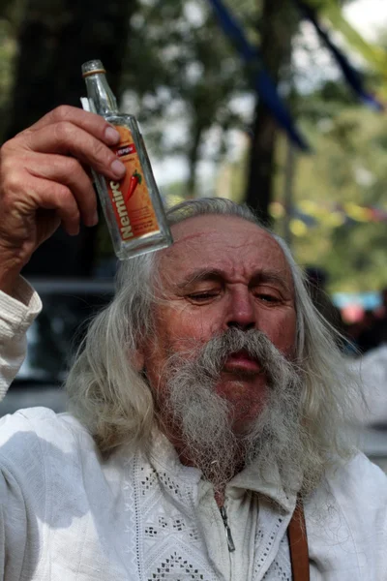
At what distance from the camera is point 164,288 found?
2.78 metres

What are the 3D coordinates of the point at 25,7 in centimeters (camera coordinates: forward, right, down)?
(844, -152, -256)

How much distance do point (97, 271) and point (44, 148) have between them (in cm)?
909

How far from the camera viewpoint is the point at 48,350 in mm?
5582

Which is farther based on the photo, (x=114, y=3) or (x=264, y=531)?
(x=114, y=3)

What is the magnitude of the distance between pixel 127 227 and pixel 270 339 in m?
0.76

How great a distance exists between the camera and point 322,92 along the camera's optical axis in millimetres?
13789

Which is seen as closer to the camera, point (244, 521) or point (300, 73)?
point (244, 521)

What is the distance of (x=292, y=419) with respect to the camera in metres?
2.69

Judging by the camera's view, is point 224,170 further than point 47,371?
Yes

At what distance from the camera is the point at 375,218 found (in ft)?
97.9

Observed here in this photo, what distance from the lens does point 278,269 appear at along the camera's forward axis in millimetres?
2857

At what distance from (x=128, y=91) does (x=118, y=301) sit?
964 centimetres

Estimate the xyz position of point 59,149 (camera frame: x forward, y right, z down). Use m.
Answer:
(1.84, -0.26, -0.28)

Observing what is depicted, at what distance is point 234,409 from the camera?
8.39ft

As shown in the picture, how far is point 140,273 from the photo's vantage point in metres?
2.88

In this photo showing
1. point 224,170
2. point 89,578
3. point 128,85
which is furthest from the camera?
point 224,170

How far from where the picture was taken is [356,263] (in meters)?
51.1

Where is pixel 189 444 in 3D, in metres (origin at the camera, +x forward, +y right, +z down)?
(2.58, -0.01, 0.43)

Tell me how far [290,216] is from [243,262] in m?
13.8

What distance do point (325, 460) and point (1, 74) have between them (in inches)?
718

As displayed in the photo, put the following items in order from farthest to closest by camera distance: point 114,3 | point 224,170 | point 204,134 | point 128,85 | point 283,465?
point 224,170 > point 204,134 > point 128,85 > point 114,3 > point 283,465

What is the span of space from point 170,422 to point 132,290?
18.3 inches
